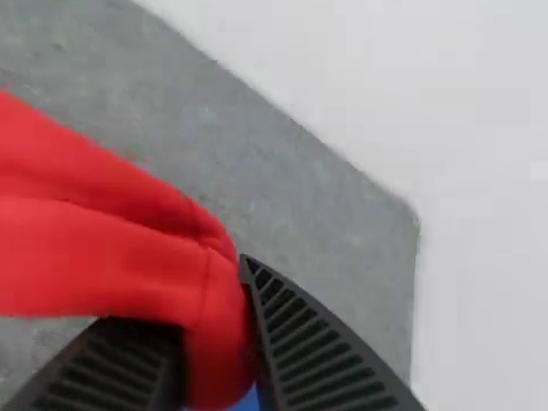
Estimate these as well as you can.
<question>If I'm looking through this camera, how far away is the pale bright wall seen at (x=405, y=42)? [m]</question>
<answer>I'd estimate 0.460 m.</answer>
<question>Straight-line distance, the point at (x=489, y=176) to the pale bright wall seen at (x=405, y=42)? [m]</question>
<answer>I'd say 0.196 m.</answer>
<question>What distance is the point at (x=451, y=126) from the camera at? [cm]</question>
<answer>Depth: 52.6 cm.</answer>
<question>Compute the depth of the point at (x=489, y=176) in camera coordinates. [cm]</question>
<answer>It's 57.0 cm away.</answer>
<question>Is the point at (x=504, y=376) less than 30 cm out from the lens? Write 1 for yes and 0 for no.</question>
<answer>0</answer>
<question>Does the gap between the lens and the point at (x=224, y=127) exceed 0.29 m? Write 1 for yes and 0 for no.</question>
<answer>1</answer>
